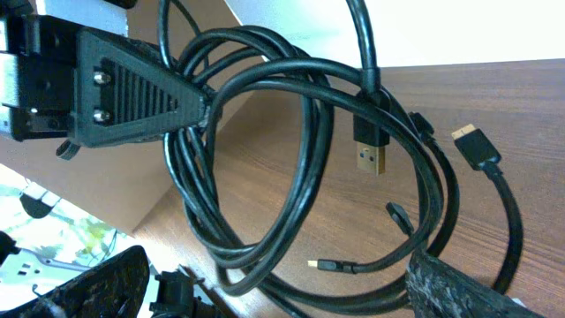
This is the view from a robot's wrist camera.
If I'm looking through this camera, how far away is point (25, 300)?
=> 35.0cm.
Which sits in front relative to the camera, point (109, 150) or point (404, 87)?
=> Point (404, 87).
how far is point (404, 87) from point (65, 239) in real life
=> 256.6cm.
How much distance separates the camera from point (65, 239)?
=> 217.3cm.
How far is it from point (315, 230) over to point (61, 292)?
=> 54.5cm.
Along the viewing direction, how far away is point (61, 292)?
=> 6.2cm.
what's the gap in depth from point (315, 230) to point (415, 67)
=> 16.2cm.
